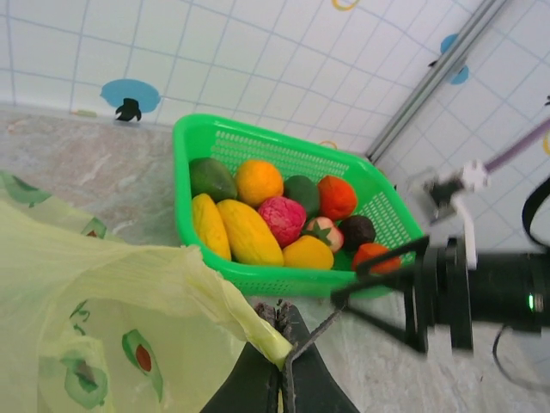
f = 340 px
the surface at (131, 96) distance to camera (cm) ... 55
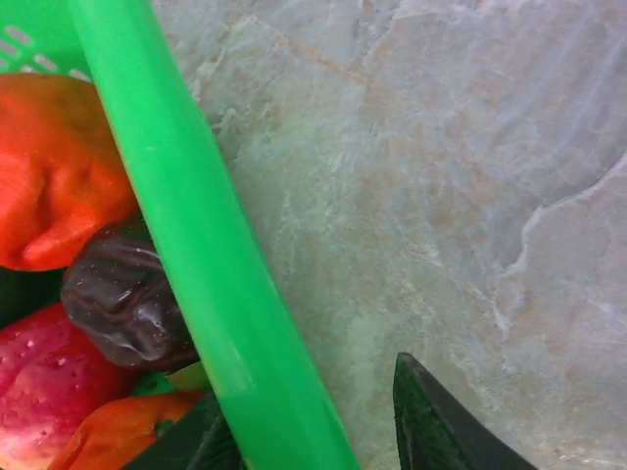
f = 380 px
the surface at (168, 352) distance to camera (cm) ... 11
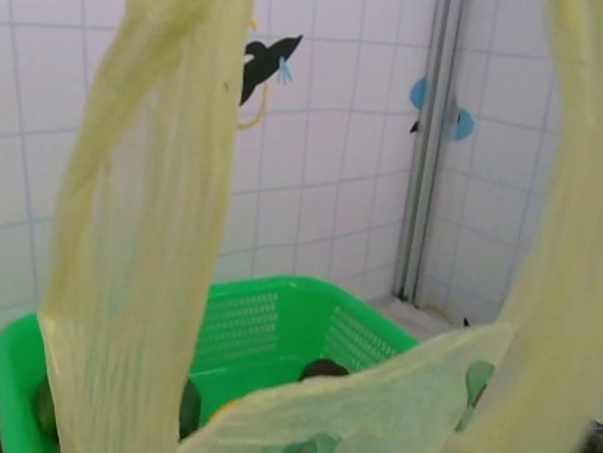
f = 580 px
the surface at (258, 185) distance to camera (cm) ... 71
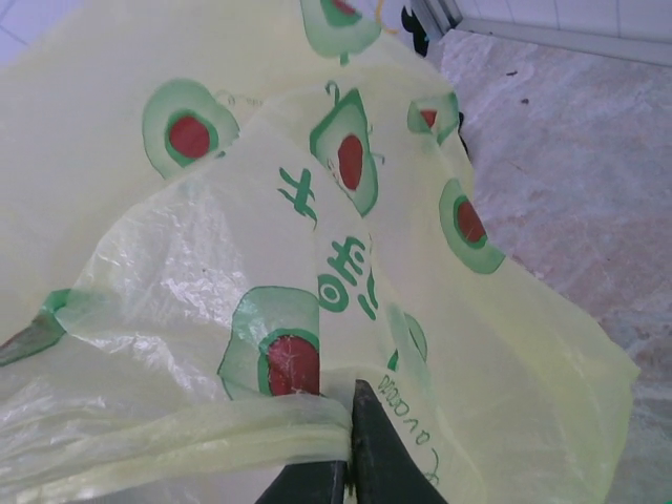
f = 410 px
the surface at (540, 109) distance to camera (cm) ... 41
